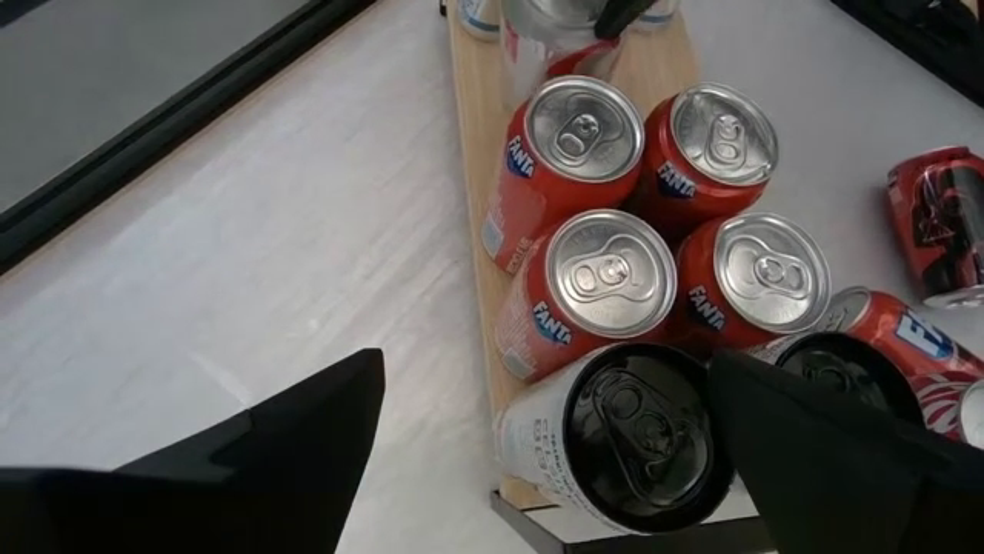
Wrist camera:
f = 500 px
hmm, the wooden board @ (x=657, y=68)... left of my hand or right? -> My answer: right.
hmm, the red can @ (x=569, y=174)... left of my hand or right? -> My answer: right.
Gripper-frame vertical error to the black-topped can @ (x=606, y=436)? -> Shift 3.7 cm down.
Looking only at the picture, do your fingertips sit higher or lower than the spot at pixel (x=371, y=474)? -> In the picture, the fingertips appear higher than the spot at pixel (x=371, y=474).
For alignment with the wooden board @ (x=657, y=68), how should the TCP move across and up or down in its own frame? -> You'd move 11.6 cm right and 8.0 cm up.
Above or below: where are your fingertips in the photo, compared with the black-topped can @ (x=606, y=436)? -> In the photo, the fingertips are above the black-topped can @ (x=606, y=436).
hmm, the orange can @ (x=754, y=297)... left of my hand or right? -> My answer: right.
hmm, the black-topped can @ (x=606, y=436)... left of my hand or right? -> My answer: right.
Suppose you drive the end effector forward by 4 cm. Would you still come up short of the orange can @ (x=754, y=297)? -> yes
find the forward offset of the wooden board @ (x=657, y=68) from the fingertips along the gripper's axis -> That'd be 33.0 cm.
